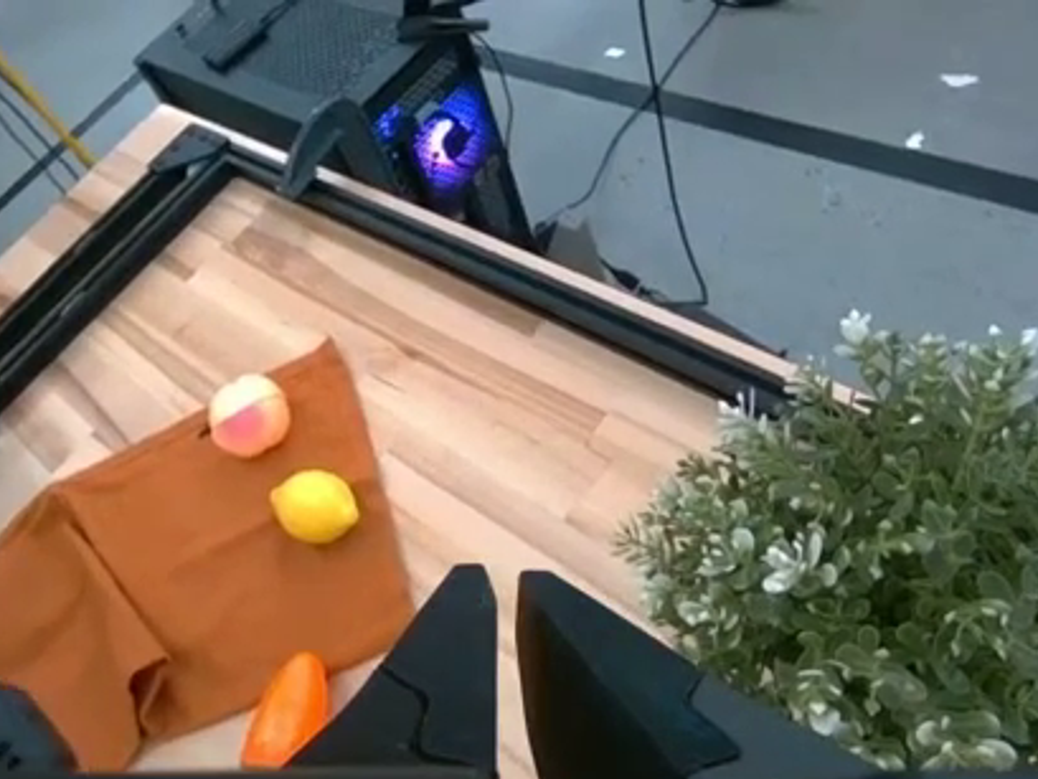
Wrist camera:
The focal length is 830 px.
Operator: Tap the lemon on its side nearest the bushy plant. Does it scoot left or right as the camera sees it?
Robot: left
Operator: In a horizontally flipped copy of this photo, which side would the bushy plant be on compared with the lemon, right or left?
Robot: left
